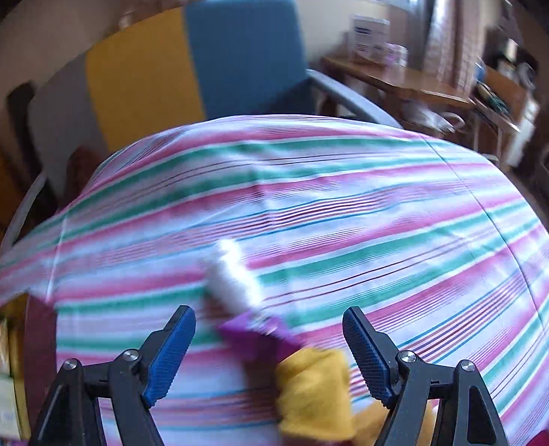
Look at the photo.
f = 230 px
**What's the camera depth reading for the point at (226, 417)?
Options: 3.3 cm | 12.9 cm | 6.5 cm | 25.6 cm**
12.9 cm

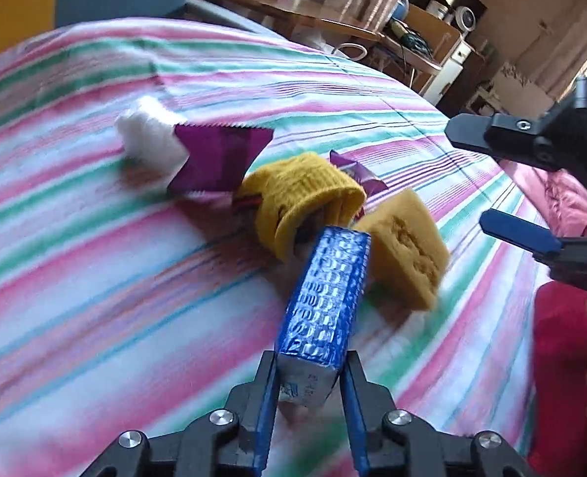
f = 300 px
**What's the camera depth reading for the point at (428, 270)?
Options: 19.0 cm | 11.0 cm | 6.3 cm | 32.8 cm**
19.0 cm

